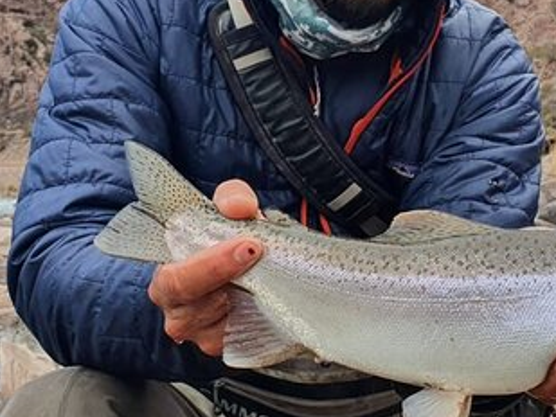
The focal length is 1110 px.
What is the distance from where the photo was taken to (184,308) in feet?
7.82

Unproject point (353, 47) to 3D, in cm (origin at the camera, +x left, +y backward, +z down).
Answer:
(-20, -299, -44)

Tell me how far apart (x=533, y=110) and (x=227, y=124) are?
92 centimetres

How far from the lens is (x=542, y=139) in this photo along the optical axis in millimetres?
3229

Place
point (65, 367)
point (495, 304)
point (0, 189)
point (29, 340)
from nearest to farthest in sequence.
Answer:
point (495, 304) → point (65, 367) → point (29, 340) → point (0, 189)

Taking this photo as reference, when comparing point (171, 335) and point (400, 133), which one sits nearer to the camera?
point (171, 335)

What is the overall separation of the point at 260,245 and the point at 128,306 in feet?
1.05

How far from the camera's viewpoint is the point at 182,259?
237cm

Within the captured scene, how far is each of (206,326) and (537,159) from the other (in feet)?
3.93

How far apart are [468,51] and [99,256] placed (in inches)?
51.1

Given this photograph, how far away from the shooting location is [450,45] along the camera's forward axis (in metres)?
3.18

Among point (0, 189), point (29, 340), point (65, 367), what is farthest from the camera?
point (0, 189)

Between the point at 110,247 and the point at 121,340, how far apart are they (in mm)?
223

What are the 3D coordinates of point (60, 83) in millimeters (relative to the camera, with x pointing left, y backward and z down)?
(539, -2833, -313)

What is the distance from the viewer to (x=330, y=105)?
10.1 feet

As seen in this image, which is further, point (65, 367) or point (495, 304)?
point (65, 367)

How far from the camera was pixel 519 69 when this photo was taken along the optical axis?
3.26 metres

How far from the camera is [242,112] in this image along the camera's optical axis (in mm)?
2937

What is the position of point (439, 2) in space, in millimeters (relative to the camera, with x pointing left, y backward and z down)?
(-465, -3156, -594)

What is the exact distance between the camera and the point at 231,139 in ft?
9.71

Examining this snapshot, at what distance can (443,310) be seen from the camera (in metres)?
2.35

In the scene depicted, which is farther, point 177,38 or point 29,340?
point 29,340

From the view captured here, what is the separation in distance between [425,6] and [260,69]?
566 mm
